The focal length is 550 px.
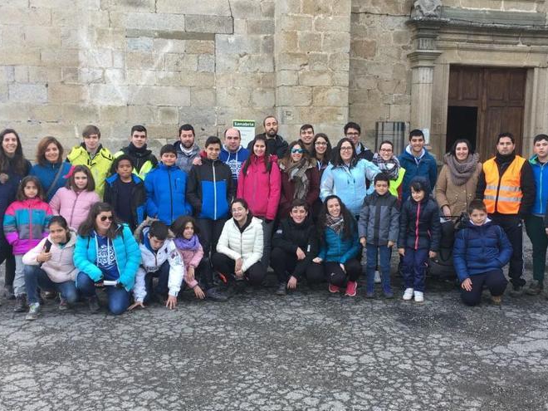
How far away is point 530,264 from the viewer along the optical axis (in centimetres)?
674

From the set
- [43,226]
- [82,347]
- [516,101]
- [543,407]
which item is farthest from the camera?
[516,101]

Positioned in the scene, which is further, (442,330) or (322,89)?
(322,89)

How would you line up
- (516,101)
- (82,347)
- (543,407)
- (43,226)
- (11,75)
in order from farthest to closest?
(516,101) → (11,75) → (43,226) → (82,347) → (543,407)

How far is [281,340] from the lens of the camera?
4263mm

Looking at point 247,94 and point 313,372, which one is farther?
point 247,94

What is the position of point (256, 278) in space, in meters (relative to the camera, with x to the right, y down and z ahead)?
(-0.17, 0.72, 5.42)

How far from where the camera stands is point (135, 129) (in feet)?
19.0

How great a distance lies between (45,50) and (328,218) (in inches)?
209

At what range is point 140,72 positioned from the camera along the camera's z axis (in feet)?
27.5

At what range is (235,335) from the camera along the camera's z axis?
4.36m

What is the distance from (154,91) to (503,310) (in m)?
5.88

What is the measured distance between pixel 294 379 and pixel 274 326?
1009 millimetres

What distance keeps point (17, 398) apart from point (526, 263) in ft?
19.2

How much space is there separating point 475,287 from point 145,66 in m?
5.79

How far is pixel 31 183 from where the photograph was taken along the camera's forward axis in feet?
16.2

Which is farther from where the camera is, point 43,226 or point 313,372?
point 43,226

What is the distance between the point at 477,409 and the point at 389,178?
295cm

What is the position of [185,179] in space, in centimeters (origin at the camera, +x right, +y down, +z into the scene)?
(-90, -26, 566)

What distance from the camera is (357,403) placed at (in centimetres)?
325

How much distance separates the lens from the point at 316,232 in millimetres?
5535

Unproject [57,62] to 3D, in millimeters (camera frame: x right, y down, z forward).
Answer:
(-3168, -2095, 8214)

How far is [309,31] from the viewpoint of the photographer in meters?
8.13
